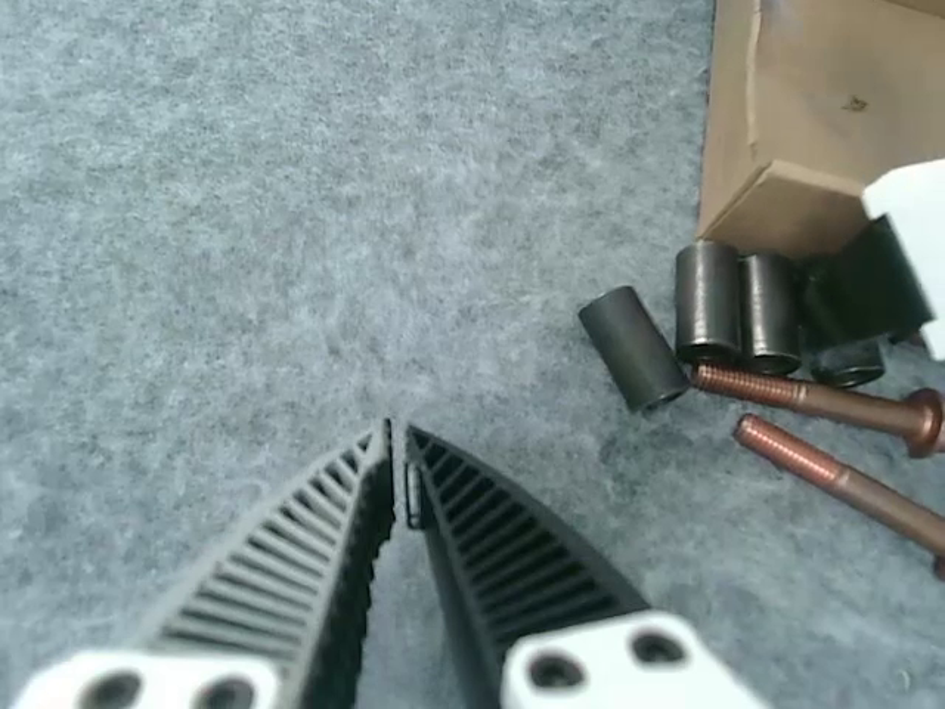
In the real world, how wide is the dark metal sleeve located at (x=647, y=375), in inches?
My estimate is 0.6 inches.
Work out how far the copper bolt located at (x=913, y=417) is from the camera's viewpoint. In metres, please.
The copper bolt located at (x=913, y=417) sits about 0.182 metres away.
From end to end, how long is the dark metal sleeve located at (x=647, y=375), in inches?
It measures roughly 1.2 inches.
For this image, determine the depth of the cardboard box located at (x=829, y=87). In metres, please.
Roughly 0.243 metres.
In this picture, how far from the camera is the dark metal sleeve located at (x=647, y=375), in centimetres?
I'd estimate 16.9 centimetres.
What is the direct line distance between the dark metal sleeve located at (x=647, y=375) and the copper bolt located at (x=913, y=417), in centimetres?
About 7.7 centimetres apart.
